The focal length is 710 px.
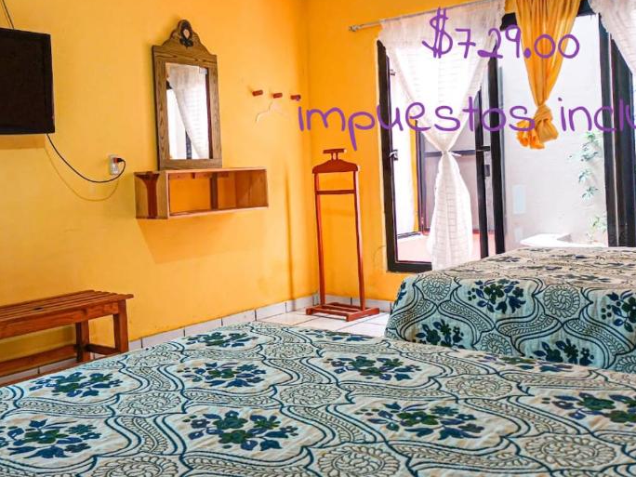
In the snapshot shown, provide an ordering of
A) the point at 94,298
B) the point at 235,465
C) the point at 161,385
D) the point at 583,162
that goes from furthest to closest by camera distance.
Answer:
the point at 583,162, the point at 94,298, the point at 161,385, the point at 235,465

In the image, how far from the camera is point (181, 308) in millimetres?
4520

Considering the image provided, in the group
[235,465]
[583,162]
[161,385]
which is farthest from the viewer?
[583,162]

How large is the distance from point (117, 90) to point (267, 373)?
2.85 meters

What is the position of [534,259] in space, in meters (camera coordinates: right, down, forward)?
(0.94, 0.09, 3.21)

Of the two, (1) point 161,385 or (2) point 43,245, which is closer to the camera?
(1) point 161,385

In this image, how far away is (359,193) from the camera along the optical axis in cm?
540

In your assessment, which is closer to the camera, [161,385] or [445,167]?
[161,385]

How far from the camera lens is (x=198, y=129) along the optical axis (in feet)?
15.0

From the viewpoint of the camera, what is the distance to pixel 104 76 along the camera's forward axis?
401 centimetres

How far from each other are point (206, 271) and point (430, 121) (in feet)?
6.02

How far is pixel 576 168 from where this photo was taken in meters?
4.58

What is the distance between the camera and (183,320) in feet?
14.9

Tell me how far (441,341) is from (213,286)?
230 cm

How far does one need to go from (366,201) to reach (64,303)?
101 inches

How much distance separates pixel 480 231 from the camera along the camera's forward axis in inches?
194

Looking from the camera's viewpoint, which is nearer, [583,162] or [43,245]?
[43,245]

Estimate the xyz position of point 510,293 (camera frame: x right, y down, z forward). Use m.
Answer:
(0.68, 0.19, 2.63)

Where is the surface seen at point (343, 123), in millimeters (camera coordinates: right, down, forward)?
(193, -877, 5418)

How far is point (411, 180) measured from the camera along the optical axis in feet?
17.5

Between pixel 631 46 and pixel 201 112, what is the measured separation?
2.59 m

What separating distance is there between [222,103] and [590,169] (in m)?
2.39

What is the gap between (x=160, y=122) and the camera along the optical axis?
4312mm
